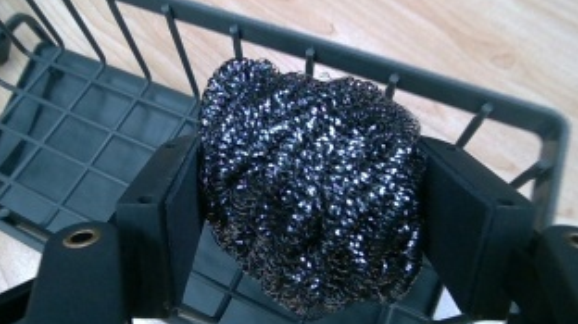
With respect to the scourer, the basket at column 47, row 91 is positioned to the left in the frame.
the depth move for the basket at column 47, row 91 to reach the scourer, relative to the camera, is closer
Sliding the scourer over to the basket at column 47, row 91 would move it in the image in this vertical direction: up.
